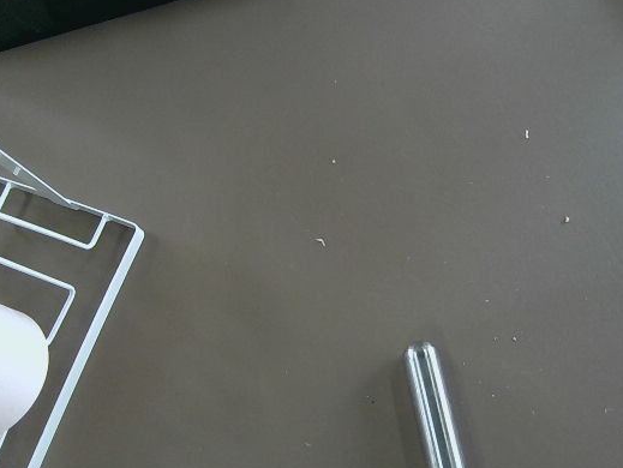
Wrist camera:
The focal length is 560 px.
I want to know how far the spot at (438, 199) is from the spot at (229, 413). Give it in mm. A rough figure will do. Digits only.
211
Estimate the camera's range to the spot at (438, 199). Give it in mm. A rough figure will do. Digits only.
409
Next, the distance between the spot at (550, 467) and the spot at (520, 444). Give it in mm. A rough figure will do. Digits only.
23
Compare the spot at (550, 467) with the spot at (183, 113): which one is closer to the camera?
spot at (550, 467)
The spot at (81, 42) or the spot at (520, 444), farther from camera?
spot at (81, 42)
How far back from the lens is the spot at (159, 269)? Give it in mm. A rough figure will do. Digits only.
401
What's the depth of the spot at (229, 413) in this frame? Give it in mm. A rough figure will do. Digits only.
369
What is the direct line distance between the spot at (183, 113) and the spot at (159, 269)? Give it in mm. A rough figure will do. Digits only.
125
